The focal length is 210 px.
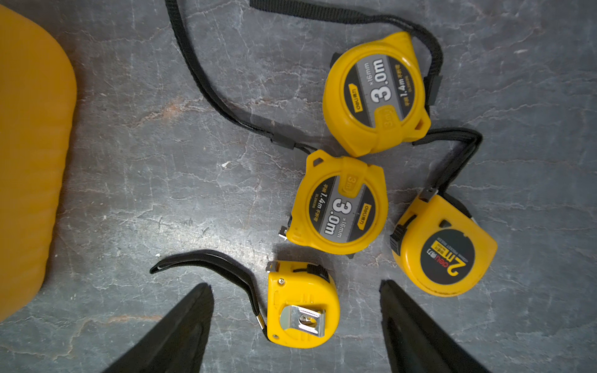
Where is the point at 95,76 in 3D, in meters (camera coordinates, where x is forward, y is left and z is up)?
(0.159, 0.152, 0.074)

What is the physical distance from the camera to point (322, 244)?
0.136 m

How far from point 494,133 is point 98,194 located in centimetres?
31.0

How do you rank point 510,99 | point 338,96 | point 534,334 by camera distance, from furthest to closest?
point 534,334, point 510,99, point 338,96

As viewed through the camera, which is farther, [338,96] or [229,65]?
[229,65]

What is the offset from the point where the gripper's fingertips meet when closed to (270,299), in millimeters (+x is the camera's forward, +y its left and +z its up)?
(60, 18, -32)

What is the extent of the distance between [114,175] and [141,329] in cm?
13.0

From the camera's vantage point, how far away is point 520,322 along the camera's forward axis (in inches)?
6.67

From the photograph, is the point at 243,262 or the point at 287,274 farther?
the point at 243,262

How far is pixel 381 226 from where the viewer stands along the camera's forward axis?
0.433 ft

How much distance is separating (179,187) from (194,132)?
0.043 m

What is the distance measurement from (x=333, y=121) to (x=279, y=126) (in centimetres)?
4.6

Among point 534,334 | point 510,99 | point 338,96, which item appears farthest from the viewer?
point 534,334

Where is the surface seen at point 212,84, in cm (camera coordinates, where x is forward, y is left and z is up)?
(15.5, 6.0, 6.6)

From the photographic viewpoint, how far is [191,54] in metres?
0.150

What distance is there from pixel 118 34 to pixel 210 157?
106 mm

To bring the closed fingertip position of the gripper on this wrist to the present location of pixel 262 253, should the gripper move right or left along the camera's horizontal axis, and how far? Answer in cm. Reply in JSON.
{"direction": "left", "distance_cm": 2.7}

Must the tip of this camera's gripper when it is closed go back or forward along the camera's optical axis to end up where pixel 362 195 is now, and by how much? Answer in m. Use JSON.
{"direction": "forward", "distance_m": 0.034}

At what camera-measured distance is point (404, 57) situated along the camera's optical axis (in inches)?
4.83

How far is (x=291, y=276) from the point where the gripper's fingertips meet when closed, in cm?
5.9

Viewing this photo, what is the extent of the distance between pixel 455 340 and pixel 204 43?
29.7 centimetres

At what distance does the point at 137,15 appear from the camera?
0.151 m

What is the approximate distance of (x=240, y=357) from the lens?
7.36 inches

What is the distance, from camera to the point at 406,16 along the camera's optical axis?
14.4cm

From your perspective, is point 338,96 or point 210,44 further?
point 210,44

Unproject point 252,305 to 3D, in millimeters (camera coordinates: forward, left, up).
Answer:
(170, 34, -95)

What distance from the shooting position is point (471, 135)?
0.147 meters
